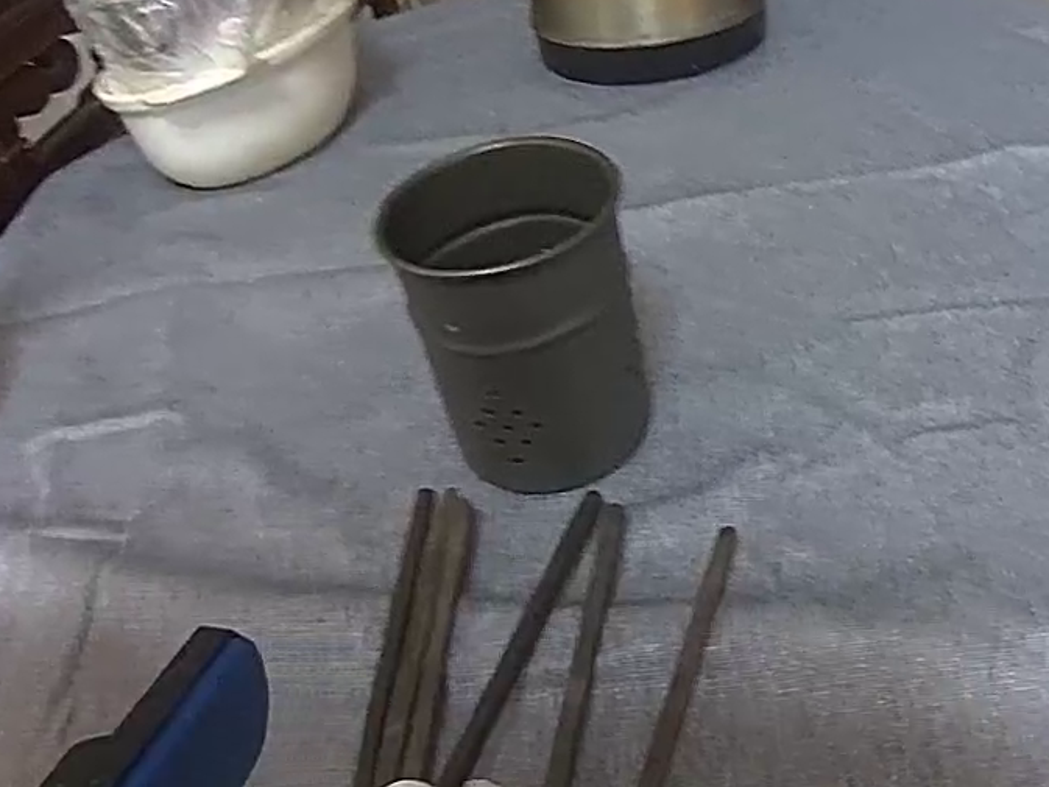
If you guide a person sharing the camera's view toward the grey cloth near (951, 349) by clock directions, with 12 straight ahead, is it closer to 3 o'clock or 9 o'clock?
3 o'clock.
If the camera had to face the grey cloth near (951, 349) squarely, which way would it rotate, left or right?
Right.
